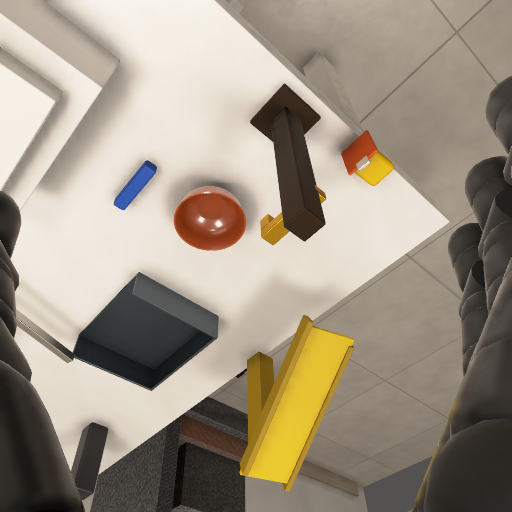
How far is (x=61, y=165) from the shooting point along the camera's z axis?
67.1 cm

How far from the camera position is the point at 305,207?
1.413 ft

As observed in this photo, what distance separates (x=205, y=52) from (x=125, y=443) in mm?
996

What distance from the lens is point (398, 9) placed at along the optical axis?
1.276 metres

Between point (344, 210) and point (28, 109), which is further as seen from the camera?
point (344, 210)

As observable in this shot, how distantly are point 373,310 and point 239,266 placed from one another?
1.391m

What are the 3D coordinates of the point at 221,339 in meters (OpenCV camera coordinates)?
(-0.070, 0.169, 0.931)

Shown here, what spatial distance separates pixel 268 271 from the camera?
0.816 m

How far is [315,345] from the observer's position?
0.737 meters

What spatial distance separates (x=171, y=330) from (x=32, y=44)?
566mm

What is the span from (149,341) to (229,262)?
0.261 metres

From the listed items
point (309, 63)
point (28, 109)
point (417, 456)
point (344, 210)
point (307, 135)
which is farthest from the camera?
point (417, 456)

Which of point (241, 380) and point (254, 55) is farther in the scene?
point (241, 380)

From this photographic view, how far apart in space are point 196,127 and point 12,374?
593 mm

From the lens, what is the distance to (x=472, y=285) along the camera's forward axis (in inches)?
4.94

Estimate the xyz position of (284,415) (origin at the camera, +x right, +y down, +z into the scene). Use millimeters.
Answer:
(47, 263, 757)

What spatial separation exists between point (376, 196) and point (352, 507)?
9.603ft

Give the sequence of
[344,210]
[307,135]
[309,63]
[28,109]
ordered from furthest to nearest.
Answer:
[309,63] > [344,210] > [307,135] > [28,109]

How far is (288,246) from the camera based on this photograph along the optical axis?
78.0 cm

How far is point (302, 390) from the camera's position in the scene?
2.470 feet

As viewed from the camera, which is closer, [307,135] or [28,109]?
[28,109]

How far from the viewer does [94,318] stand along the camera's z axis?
87.6cm

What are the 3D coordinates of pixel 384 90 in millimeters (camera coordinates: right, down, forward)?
(397, -512, 1421)
